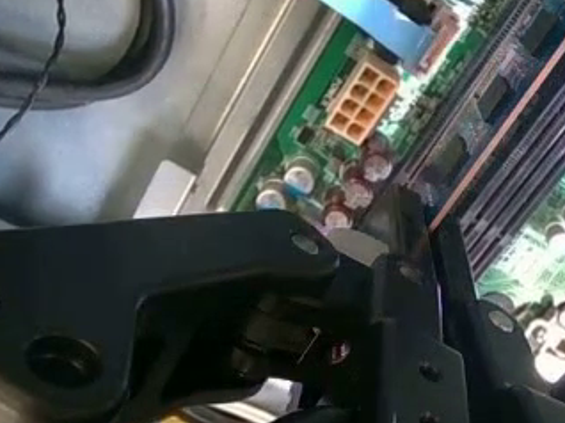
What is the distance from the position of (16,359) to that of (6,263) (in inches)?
0.59

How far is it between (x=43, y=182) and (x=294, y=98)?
0.264ft

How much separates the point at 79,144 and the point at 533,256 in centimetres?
13.0

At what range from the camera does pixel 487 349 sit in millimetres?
108

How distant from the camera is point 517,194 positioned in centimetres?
17.5

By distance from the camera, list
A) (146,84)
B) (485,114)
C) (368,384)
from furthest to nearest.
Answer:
(146,84) → (485,114) → (368,384)

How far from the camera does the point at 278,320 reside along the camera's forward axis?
10.6 centimetres

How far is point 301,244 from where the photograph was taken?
11.1 cm

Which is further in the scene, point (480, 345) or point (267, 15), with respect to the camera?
point (267, 15)

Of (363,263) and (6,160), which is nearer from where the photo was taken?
(363,263)

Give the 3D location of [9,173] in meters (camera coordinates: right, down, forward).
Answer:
(-0.076, -0.010, 0.212)

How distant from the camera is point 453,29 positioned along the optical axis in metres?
0.159

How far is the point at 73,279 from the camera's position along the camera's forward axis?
0.082 m

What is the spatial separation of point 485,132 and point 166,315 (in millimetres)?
105

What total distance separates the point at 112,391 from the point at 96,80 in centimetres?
13.4

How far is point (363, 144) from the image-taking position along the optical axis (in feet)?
0.571

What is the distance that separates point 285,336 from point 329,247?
0.64 inches

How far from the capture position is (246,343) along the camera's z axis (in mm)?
107

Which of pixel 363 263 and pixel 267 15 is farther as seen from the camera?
pixel 267 15

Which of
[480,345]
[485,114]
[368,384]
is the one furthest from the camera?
[485,114]

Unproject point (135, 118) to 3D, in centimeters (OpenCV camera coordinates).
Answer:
(-3.9, -2.5, 20.1)

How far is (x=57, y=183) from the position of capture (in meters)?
0.212

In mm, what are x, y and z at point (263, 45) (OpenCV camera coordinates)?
(-4, -42, 186)
